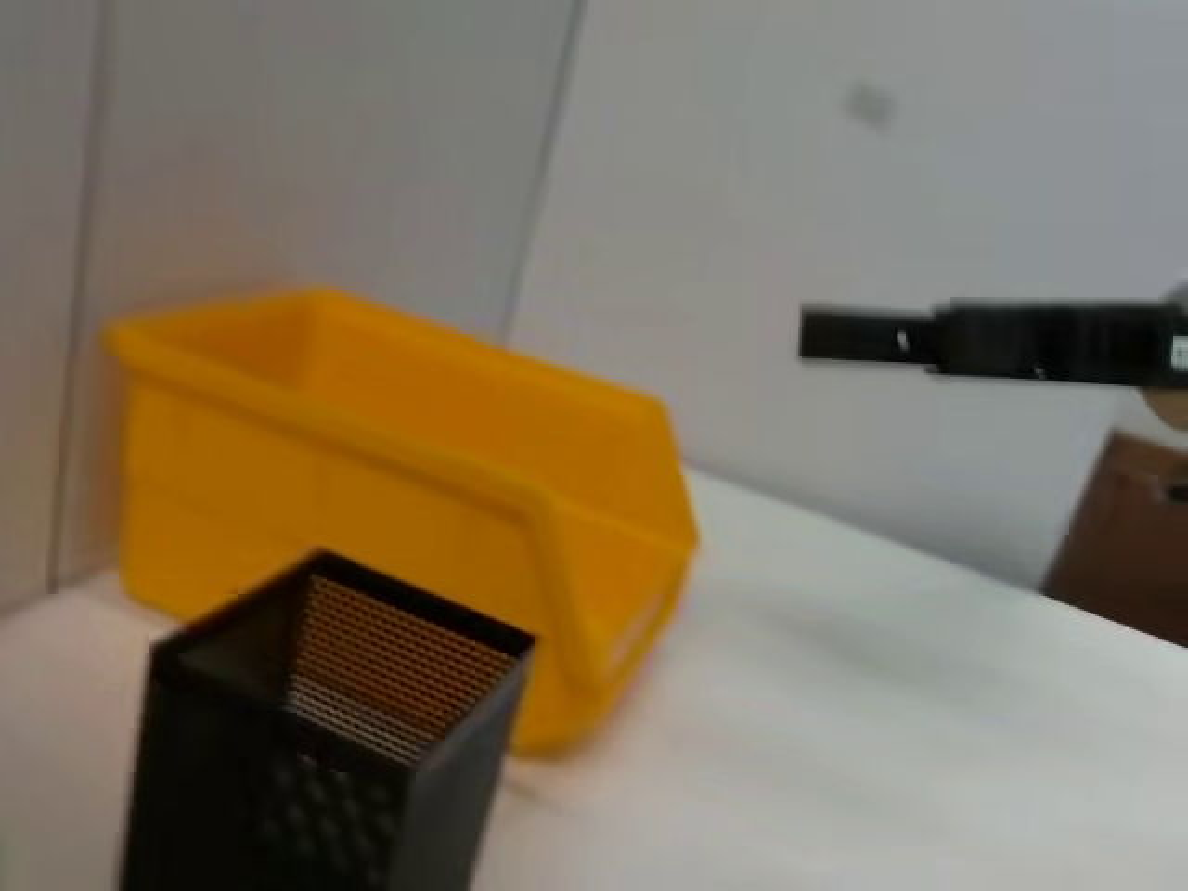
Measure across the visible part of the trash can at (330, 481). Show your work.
Actual size: about 24.3 cm
Edge pixels: (122, 403), (674, 610)
Apparent size = sqrt((674 - 122)^2 + (610 - 403)^2) = 590 px
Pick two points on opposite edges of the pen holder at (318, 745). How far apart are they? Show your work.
Actual size: about 9.4 cm
Edge pixels: (141, 711), (503, 758)
Apparent size = sqrt((503 - 141)^2 + (758 - 711)^2) = 365 px
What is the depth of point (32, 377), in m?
0.42
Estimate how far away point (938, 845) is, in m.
0.44
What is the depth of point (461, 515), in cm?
39.9
